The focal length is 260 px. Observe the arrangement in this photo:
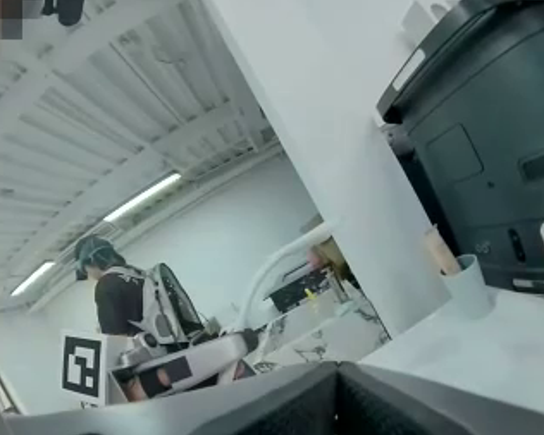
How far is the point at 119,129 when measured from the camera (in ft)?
8.39

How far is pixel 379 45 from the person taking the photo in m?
1.59

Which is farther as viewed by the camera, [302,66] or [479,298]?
[302,66]

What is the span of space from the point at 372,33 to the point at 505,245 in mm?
1831

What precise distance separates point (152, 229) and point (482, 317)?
4561mm

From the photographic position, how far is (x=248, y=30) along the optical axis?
72.9 cm

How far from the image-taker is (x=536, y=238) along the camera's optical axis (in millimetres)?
351

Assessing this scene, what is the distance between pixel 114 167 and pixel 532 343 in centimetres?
377.8

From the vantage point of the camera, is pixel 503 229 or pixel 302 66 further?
pixel 302 66

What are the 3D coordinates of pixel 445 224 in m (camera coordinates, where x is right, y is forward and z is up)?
(0.495, 0.644, -0.012)

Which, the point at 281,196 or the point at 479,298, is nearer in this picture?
the point at 479,298

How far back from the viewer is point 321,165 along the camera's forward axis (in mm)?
676

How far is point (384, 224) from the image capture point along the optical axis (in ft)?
2.12

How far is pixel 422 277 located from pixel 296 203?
3.45 metres

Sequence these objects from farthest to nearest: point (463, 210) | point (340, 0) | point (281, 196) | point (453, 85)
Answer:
point (281, 196) > point (340, 0) > point (463, 210) > point (453, 85)

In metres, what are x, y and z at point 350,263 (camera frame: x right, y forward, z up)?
(0.250, 0.804, -0.150)

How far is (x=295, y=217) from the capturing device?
403.2 centimetres

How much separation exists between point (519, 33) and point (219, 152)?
12.530ft

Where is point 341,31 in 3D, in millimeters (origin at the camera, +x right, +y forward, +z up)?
(422, 1595, 1316)

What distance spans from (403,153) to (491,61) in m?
0.60

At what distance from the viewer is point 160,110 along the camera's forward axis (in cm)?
263.6

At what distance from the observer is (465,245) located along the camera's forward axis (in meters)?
0.58

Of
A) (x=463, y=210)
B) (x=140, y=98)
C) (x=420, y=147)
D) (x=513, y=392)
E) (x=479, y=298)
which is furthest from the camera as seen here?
(x=140, y=98)
